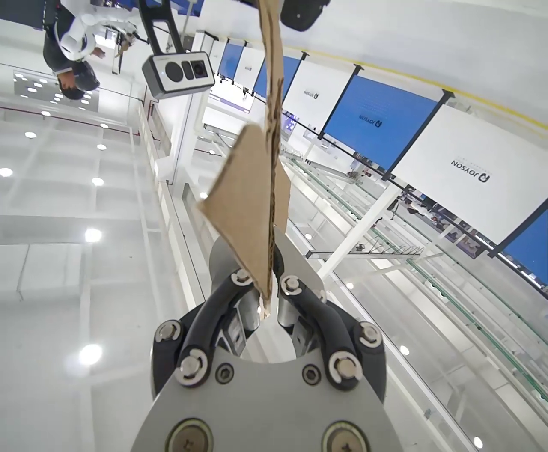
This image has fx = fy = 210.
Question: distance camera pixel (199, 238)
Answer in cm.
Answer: 604.2

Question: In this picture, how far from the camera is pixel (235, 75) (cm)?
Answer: 545.0

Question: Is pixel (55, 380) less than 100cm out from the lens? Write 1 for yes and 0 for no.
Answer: 0

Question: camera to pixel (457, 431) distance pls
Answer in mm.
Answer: 2383

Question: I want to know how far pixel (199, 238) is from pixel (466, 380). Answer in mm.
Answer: 7997

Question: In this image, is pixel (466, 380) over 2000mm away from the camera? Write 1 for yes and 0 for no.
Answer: 1

